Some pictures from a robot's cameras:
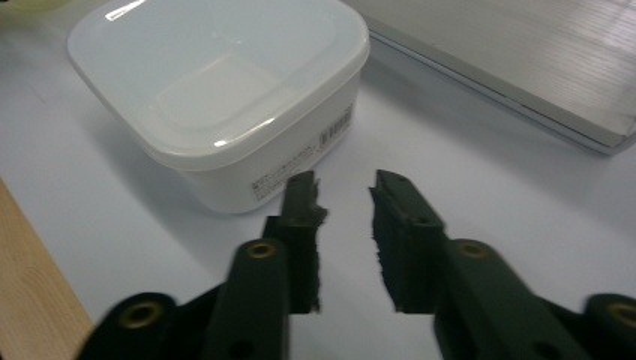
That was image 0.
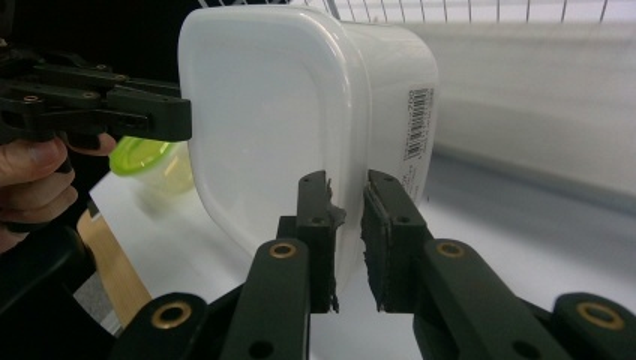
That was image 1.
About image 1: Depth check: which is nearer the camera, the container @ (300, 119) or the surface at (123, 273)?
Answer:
container @ (300, 119)
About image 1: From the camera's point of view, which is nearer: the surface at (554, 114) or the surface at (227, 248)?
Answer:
surface at (554, 114)
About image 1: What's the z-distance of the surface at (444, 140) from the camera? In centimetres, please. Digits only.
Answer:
25
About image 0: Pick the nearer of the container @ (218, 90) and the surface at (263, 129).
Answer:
surface at (263, 129)
